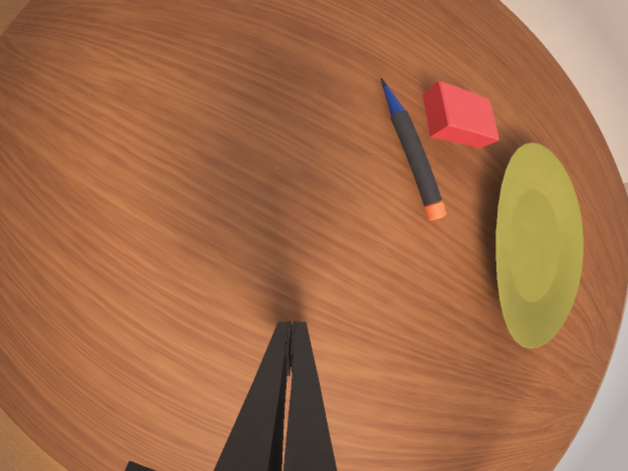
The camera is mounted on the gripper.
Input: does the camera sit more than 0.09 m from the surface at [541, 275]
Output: Yes
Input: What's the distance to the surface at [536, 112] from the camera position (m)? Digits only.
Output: 0.21
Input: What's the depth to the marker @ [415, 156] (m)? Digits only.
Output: 0.15
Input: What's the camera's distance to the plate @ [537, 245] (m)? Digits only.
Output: 0.19
